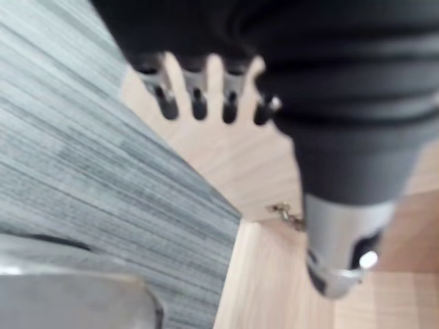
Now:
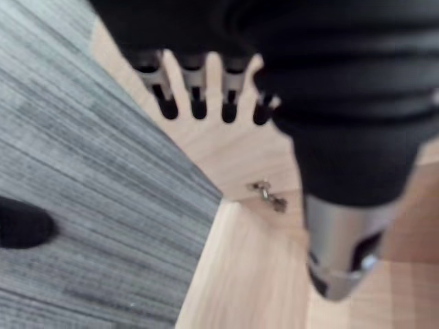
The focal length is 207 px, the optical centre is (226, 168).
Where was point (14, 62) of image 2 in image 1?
[52, 112]
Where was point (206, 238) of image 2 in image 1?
[230, 259]
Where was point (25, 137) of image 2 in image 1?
[66, 179]
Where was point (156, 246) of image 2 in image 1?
[185, 270]
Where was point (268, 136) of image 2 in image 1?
[285, 165]
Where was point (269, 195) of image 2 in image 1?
[289, 216]
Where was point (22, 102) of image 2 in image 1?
[62, 147]
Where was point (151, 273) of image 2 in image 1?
[182, 297]
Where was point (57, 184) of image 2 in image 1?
[96, 220]
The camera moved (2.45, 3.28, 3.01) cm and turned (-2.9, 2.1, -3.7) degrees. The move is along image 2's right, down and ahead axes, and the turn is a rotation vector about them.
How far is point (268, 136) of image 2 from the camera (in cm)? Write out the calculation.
Match in image 1: (285, 165)
Lens distortion: small
Corrected for the turn = (285, 165) rotated by (2.9, -2.1, 3.7) degrees = (277, 158)
Shift in y = 158 - 136 = 22 px
Pixels from centre = 158 - 168 = -10 px
Depth = (focal length * move down - pixels from centre * move ahead) / shift = (207 * 3.28 - (-10) * 3.01) / 22 = (678.96 - (-30.1)) / 22 = 709.06 / 22 = 32.2 cm
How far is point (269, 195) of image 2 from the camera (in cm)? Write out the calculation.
Match in image 1: (289, 216)
Lens distortion: small
Corrected for the turn = (289, 216) rotated by (2.9, -2.1, 3.7) degrees = (277, 208)
Shift in y = 208 - 195 = 13 px
Pixels from centre = 208 - 168 = 40 px
Depth = (focal length * move down - pixels from centre * move ahead) / shift = (207 * 3.28 - 40 * 3.01) / 13 = (678.96 - 120.4) / 13 = 558.56 / 13 = 43.0 cm
